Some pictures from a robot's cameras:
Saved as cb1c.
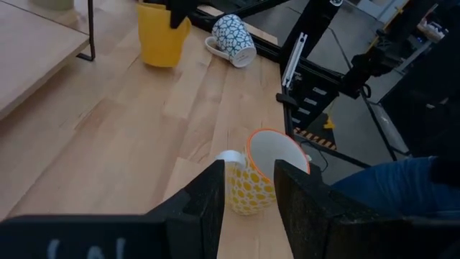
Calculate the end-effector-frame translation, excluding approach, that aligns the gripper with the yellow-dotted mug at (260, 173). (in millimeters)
21 mm to the right and 73 mm down should do it.

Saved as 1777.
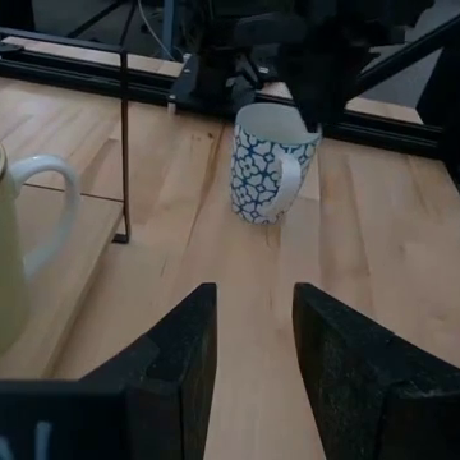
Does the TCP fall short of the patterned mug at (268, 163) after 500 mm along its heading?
no

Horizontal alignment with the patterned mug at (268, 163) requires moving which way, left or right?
right

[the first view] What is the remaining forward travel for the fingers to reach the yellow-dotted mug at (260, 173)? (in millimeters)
127 mm from the fingertips.

